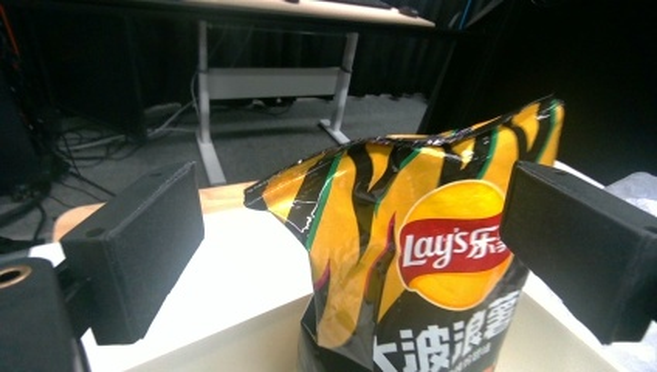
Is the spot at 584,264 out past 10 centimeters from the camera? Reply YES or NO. NO
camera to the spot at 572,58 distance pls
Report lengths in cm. The spot at 572,58 sits about 120.1 centimeters away.
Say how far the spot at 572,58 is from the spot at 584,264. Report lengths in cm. Around 147.9 centimeters.
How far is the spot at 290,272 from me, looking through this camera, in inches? Depth: 12.4 inches.
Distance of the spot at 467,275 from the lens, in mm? It's 142 millimeters away.
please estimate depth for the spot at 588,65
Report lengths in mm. Depth: 1156 millimeters.
